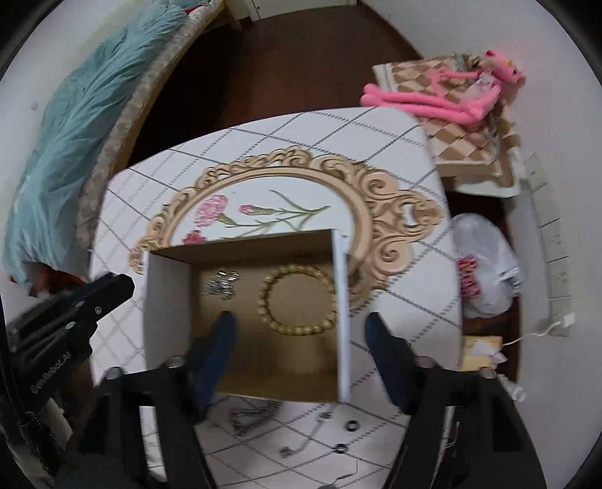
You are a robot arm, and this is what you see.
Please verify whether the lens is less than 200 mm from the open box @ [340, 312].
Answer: yes
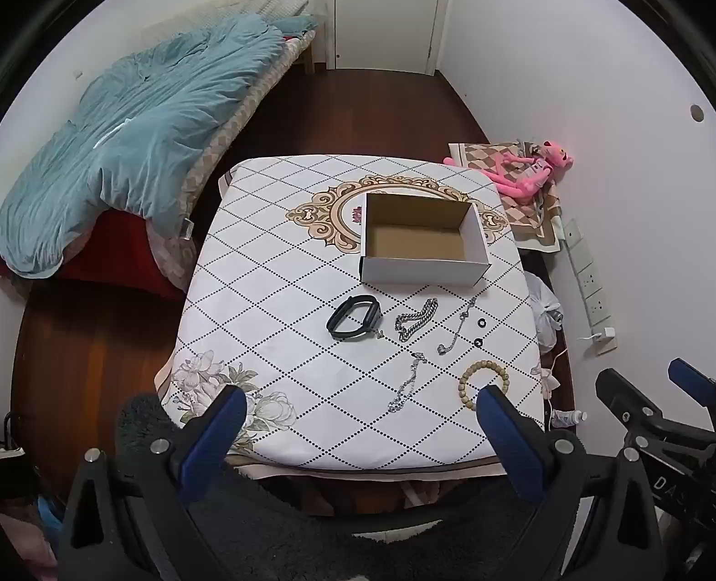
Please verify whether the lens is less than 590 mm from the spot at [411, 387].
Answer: yes
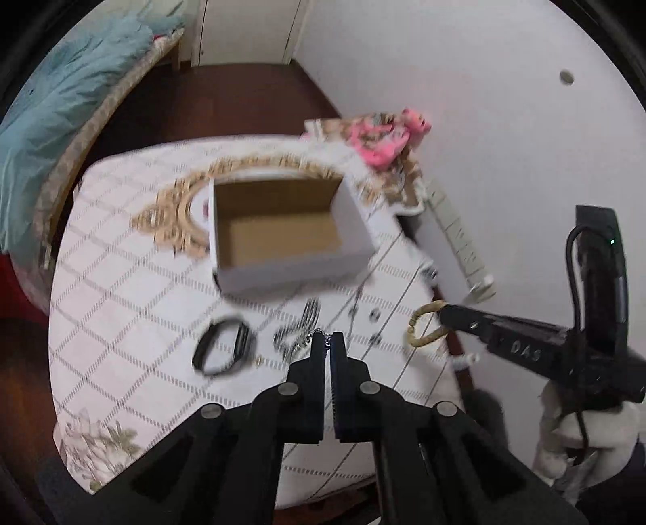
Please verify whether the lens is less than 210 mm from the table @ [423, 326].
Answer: no
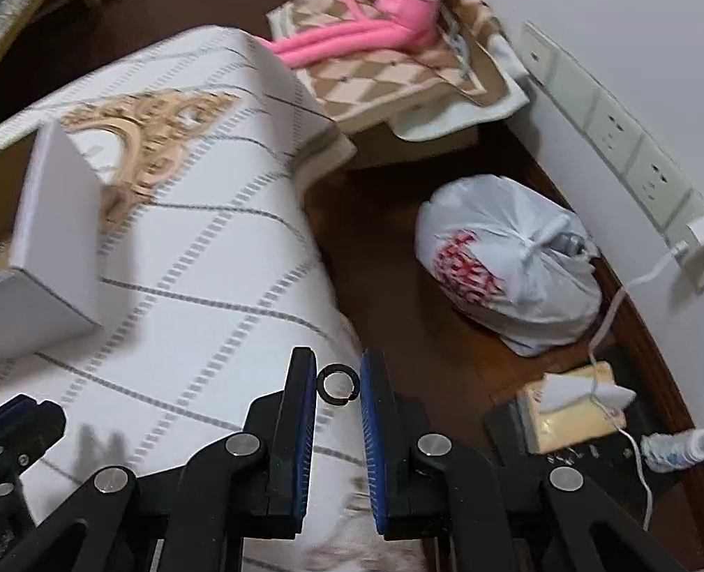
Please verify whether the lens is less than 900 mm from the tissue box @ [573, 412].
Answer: yes
